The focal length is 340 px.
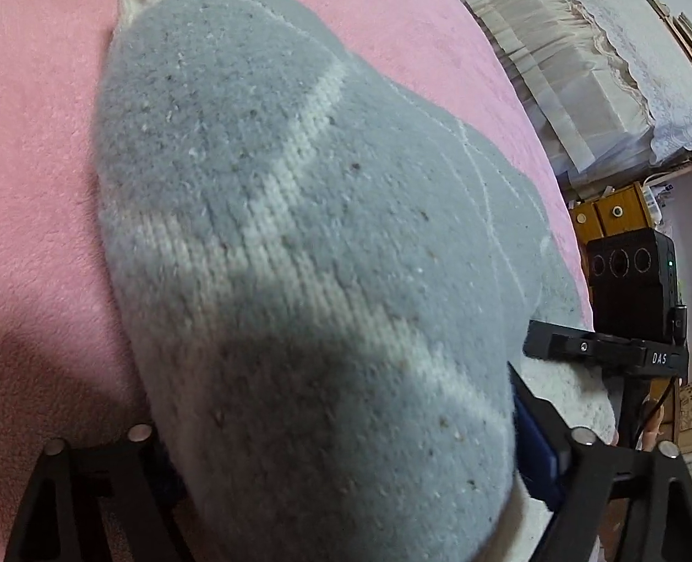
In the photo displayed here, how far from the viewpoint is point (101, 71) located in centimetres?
7.6

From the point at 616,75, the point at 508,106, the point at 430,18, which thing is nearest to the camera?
the point at 430,18

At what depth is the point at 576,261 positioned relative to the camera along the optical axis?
411 mm

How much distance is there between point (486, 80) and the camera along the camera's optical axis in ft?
1.18

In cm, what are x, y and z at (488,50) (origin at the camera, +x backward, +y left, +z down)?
(-44.2, -23.9, -39.0)

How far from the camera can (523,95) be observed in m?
0.85

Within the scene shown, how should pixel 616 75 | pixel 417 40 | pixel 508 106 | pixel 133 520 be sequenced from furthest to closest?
1. pixel 616 75
2. pixel 508 106
3. pixel 417 40
4. pixel 133 520

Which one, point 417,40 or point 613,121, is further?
point 613,121

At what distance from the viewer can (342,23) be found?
0.18 m

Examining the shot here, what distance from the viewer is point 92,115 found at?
7.3 centimetres

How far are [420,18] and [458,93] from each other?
4.76 inches

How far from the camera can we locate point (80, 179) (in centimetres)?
6.9

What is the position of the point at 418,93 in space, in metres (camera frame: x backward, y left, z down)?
(-0.216, -0.052, -0.136)

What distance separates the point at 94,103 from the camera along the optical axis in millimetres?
74

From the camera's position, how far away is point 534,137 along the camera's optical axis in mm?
449

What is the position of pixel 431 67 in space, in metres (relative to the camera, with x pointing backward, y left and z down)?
(-0.254, -0.075, -0.191)

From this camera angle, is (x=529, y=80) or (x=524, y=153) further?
(x=529, y=80)

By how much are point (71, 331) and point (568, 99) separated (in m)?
1.15

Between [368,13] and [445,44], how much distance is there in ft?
0.46

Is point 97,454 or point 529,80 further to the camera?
point 529,80

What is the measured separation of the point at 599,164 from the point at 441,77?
0.95 m

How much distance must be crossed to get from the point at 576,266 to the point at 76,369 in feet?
1.70

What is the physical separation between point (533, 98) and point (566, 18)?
34.9 cm
